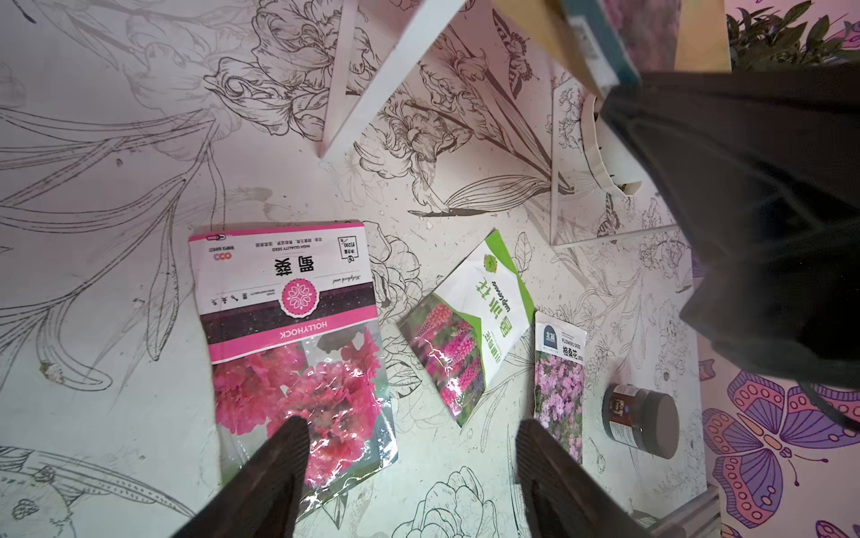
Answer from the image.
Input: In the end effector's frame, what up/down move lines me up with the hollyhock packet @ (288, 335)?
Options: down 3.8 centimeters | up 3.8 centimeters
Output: down 3.8 centimeters
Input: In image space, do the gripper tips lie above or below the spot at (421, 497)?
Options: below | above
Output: above
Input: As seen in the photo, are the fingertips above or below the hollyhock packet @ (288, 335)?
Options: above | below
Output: below
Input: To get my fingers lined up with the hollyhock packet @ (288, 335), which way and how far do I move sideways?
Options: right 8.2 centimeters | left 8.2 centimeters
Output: left 8.2 centimeters
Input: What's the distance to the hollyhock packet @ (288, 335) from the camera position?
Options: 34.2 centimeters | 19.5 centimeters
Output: 19.5 centimeters
